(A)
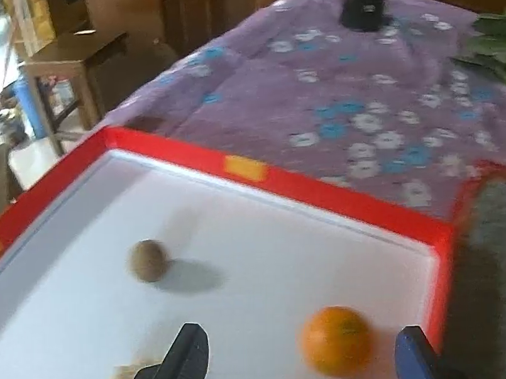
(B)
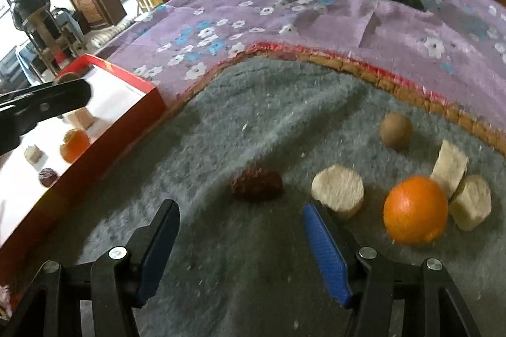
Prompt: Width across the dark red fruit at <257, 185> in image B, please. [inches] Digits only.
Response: 1.1

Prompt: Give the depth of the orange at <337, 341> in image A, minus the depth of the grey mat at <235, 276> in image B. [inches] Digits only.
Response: 2.0

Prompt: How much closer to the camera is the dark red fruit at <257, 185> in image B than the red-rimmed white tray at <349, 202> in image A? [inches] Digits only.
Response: 4.1

